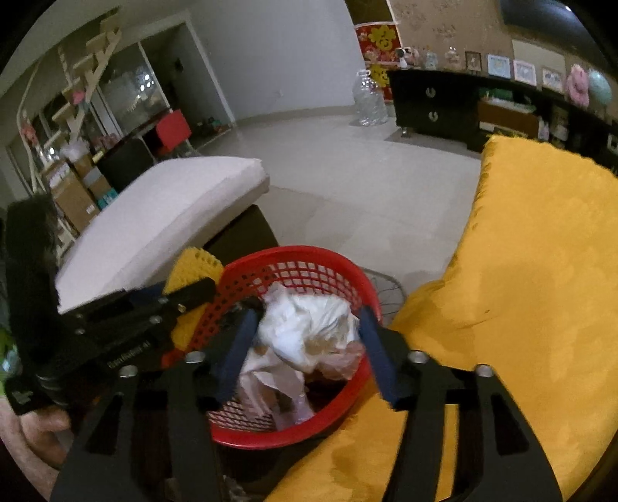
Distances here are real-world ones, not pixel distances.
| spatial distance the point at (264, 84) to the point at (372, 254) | 8.5 feet |
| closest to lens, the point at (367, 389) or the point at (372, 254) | The point at (367, 389) |
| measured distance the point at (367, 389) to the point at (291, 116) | 9.1 feet |
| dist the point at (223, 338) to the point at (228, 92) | 12.2 feet |
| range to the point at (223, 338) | 0.3 feet |
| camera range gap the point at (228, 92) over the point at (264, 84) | 1.6 feet |
